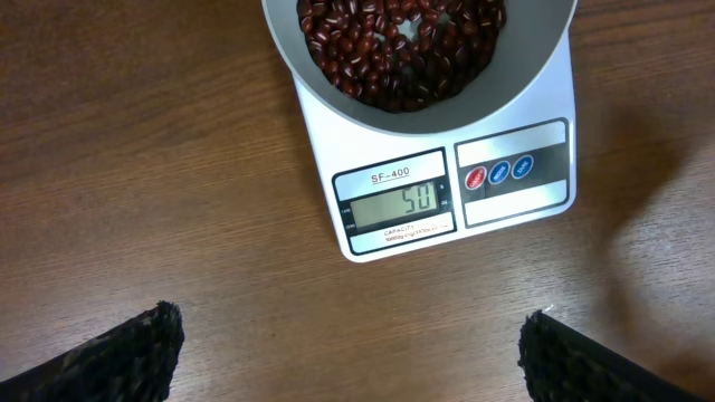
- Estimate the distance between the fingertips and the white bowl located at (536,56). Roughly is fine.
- ~13 centimeters
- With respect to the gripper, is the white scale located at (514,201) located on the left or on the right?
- right
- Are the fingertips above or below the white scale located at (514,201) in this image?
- below
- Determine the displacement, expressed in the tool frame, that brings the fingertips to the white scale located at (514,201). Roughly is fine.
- 10 centimeters to the right, 3 centimeters down, 13 centimeters forward
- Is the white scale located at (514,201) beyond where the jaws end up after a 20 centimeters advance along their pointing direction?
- nope
